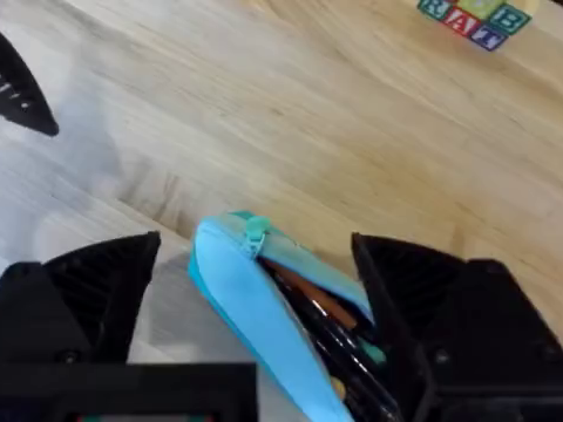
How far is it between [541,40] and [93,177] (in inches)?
18.51

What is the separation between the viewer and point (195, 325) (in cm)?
36.5

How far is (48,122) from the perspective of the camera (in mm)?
236

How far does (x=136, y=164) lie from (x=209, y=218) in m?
0.098

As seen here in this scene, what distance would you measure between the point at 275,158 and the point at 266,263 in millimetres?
135

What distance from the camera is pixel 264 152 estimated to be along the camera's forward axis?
399 millimetres

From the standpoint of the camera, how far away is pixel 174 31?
0.408m

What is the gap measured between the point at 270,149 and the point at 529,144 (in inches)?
10.10

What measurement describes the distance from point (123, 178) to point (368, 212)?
8.88 inches

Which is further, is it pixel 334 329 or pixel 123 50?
pixel 123 50

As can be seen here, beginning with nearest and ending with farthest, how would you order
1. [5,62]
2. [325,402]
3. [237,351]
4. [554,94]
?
[5,62] < [325,402] < [237,351] < [554,94]

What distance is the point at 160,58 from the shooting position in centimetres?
40.1

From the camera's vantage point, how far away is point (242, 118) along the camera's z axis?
40.2 centimetres

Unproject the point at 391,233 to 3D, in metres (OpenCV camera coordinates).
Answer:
(0.100, 0.021, 0.403)

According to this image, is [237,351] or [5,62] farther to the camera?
[237,351]

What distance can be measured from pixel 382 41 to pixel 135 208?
0.293 metres

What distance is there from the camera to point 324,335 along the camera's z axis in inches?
13.24

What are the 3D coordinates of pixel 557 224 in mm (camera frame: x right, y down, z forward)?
(261, 13, 428)

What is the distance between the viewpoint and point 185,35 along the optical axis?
40.8 cm

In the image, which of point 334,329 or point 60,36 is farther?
point 60,36

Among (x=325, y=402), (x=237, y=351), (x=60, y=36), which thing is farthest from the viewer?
(x=60, y=36)

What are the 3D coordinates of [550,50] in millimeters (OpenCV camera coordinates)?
(277, -166, 462)

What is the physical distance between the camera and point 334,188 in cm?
40.3
